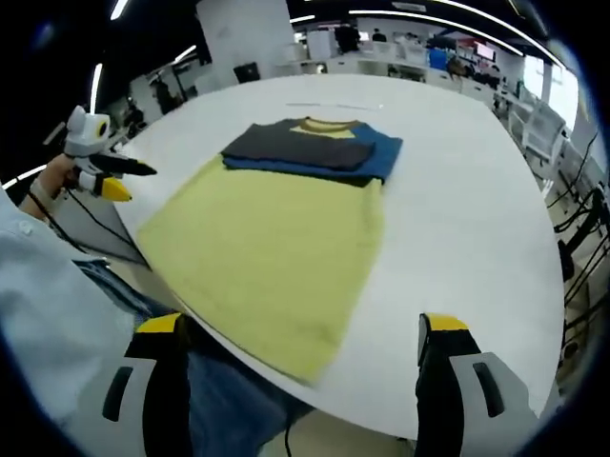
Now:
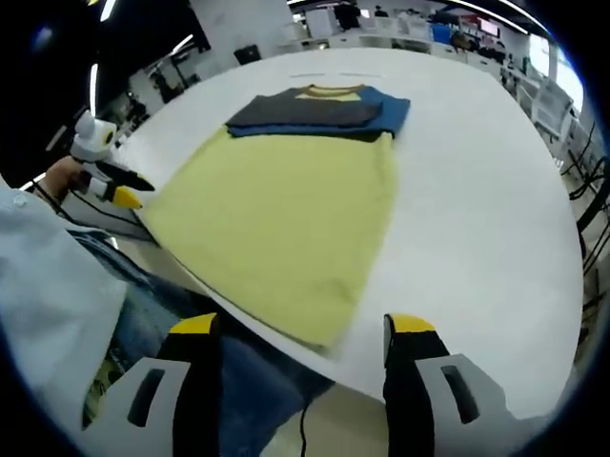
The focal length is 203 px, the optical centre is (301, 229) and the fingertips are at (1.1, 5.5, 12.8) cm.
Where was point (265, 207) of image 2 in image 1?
[256, 248]
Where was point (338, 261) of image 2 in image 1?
[323, 306]
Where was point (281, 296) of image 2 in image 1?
[269, 333]
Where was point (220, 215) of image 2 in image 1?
[212, 251]
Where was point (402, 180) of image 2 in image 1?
[388, 228]
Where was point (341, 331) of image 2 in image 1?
[323, 368]
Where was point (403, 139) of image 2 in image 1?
[393, 182]
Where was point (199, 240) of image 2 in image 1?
[191, 271]
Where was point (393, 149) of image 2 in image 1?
[382, 195]
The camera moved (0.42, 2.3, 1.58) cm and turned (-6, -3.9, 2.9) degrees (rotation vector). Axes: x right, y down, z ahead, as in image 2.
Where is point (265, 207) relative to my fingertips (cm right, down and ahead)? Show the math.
In image 1: (256, 248)
Lens distortion: too large to triangulate
Depth by eye ≈ 21.4 cm
Right of the camera = (x - centre x) × depth / focal length = (265 - 301) × 21.4 / 203 = -3.8 cm
Down from the camera = (y - centre y) × depth / focal length = (207 - 229) × 21.4 / 203 = -2.3 cm
From the fingertips = (right, down, depth) - fingertips = (-3.8, -2.3, 21.4) - (1.1, 5.5, 12.8) = (-4.9, -7.8, 8.6) cm
Between the fingers? no
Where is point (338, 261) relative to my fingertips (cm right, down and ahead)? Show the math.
In image 1: (323, 306)
Lens distortion: too large to triangulate
Depth by eye ≈ 16.0 cm
Right of the camera = (x - centre x) × depth / focal length = (338 - 301) × 16.0 / 203 = 2.9 cm
Down from the camera = (y - centre y) × depth / focal length = (261 - 229) × 16.0 / 203 = 2.5 cm
From the fingertips = (right, down, depth) - fingertips = (2.9, 2.5, 16.0) - (1.1, 5.5, 12.8) = (1.8, -3.0, 3.2) cm
Between the fingers? no
